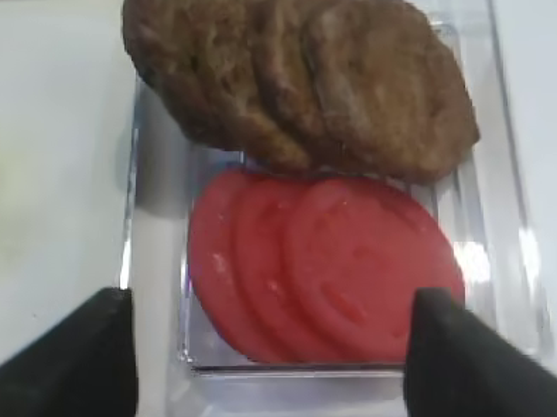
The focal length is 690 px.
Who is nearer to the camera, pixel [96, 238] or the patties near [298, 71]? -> The patties near [298, 71]
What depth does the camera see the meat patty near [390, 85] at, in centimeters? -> 29 centimeters
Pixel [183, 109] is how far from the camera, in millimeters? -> 274 millimeters
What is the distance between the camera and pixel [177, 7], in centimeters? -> 28 centimeters
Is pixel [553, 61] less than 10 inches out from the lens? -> No
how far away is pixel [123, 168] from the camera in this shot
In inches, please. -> 13 inches
